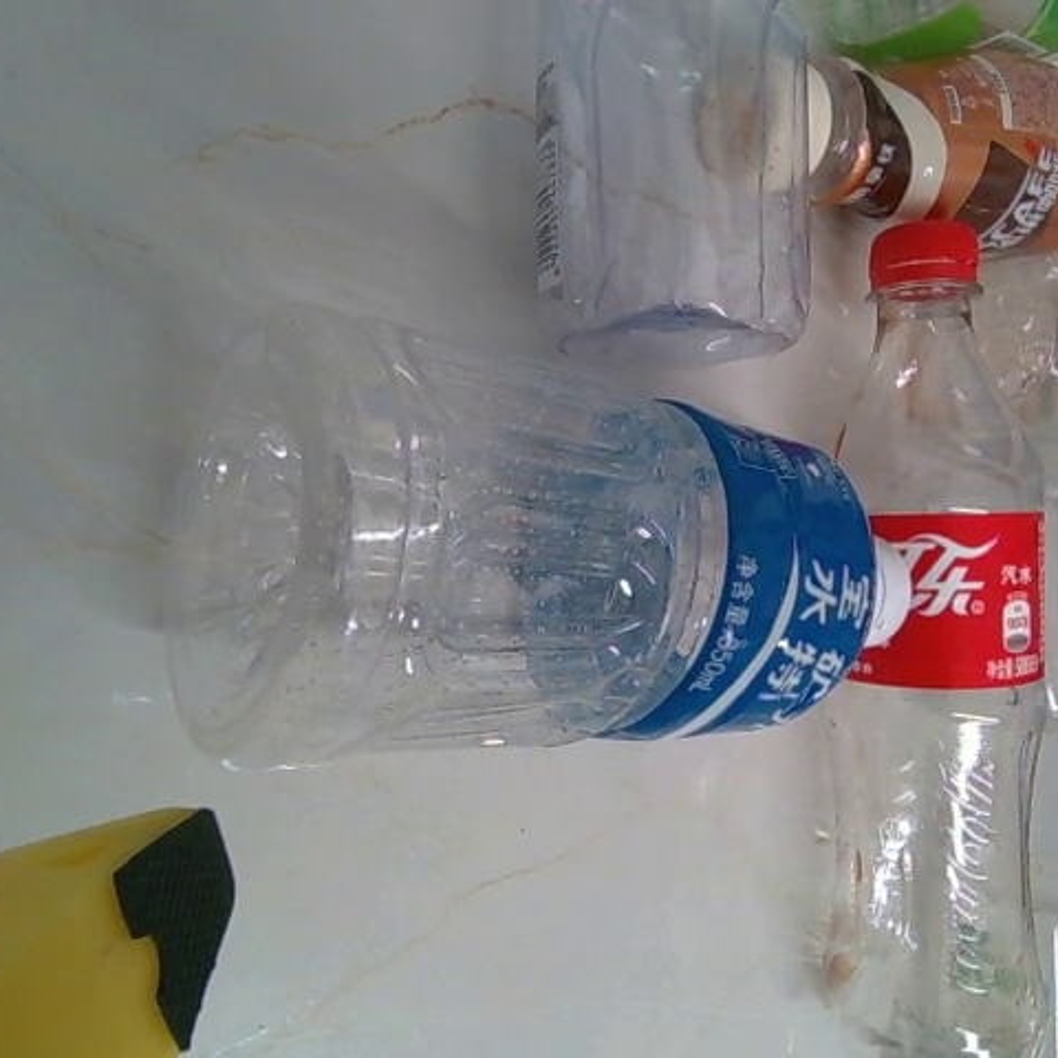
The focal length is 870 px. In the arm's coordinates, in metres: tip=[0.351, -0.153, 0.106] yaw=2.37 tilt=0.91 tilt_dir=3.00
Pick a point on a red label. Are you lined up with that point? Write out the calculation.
Red label: at (948, 620)
Spot straight below the gripper: (300, 735)
Error right in the picture ≈ 0.144 m
Error up in the picture ≈ 0.014 m
Picture right, in the arm's axes = (cos(yaw), sin(yaw)) = (cos(2.37), sin(2.37)) = (-0.717, 0.697)
Picture up, in the arm's axes = (-sin(yaw), cos(yaw)) = (-0.697, -0.717)
Move = error right × picture right + error up × picture up = 0.144 × (-0.717, 0.697) + 0.014 × (-0.697, -0.717) = (-0.113, 0.090) m
Target = tip + move = (0.351, -0.153) + (-0.113, 0.090) = (0.238, -0.063) m
Distance to move = √((-0.113)² + 0.090²) = 0.144 m
Lined up (within 0.02 m)? 0.144 ≥ 0.02, so no
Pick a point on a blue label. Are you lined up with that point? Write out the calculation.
Blue label: at (790, 578)
Spot straight below the gripper: (300, 735)
Error right in the picture ≈ 0.060 m
Error up in the picture ≈ 0.027 m
Picture right, in the arm's axes = (cos(yaw), sin(yaw)) = (cos(2.37), sin(2.37)) = (-0.717, 0.697)
Picture up, in the arm's axes = (-sin(yaw), cos(yaw)) = (-0.697, -0.717)
Move = error right × picture right + error up × picture up = 0.060 × (-0.717, 0.697) + 0.027 × (-0.697, -0.717) = (-0.062, 0.022) m
Target = tip + move = (0.351, -0.153) + (-0.062, 0.022) = (0.289, -0.131) m
Distance to move = √((-0.062)² + 0.022²) = 0.066 m
Lined up (within 0.02 m)? 0.066 ≥ 0.02, so no
